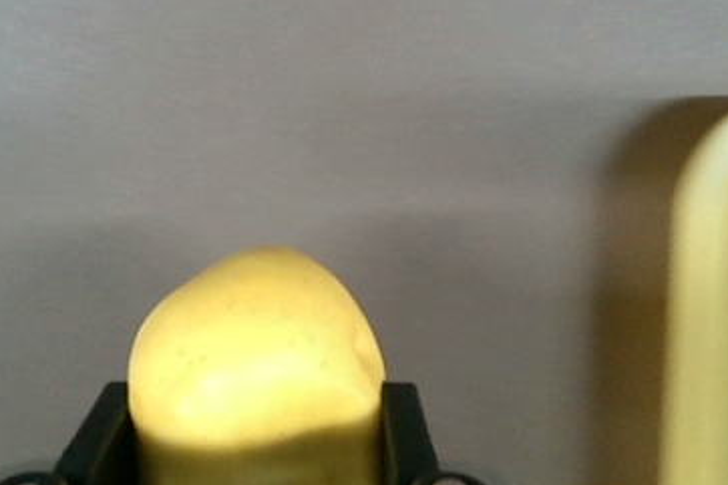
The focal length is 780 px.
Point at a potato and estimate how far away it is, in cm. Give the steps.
Position in the image: (254, 397)
Edge pixels: (137, 442), (379, 442)
Apparent size = 379 - 137 = 242 px
Real size ≈ 4.3 cm
Distance = focal length * real size / apparent size = 780 * 4.3 / 242 = 13.9 cm
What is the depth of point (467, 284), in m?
0.25
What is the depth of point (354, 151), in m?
0.25
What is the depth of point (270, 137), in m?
0.25
